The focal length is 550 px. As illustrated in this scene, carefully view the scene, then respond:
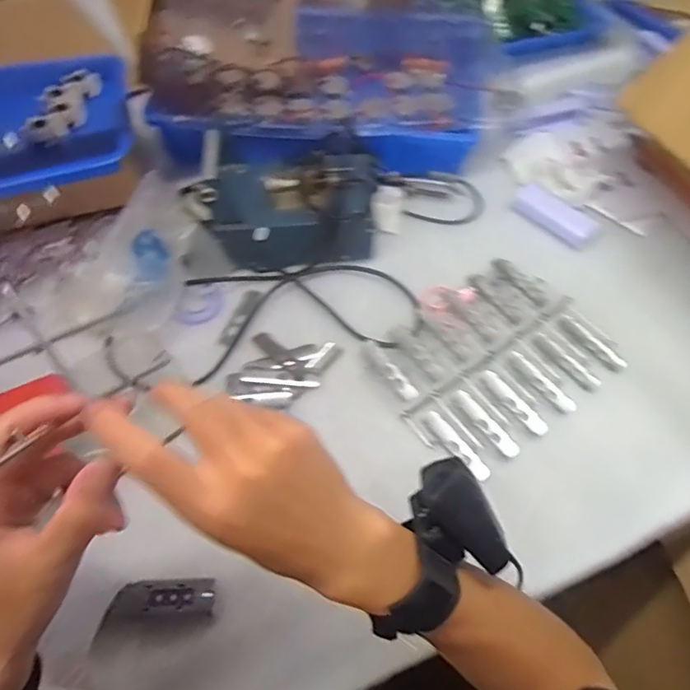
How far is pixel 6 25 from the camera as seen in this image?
1.000m

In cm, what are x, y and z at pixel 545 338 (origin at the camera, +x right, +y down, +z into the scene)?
(21.2, -0.7, 58.2)

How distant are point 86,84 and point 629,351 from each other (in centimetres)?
72.6

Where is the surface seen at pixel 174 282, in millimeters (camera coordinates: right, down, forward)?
(-186, -68, 599)

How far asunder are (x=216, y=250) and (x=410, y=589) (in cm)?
42.4

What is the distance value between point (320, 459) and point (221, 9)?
69.9 cm

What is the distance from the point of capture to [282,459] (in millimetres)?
273

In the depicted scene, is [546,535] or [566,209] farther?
[566,209]

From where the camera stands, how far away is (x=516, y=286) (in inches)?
24.66

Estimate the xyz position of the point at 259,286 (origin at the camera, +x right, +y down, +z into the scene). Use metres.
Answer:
(-0.097, -0.066, 0.630)

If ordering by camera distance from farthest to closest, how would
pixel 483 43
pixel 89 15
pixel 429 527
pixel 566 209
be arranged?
pixel 89 15, pixel 483 43, pixel 566 209, pixel 429 527

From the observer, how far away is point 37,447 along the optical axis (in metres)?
0.275

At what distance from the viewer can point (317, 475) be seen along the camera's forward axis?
284 millimetres

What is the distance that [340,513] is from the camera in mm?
289

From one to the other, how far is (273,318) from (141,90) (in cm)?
38.7

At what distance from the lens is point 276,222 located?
1.999 feet

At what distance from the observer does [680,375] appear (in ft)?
1.898

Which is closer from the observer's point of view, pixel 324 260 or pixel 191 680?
pixel 191 680

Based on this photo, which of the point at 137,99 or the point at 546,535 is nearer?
the point at 546,535

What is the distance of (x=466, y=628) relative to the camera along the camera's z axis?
334mm

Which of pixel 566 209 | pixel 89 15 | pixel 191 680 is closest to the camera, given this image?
pixel 191 680

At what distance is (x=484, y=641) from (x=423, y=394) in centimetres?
25.2

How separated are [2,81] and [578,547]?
80.6 cm
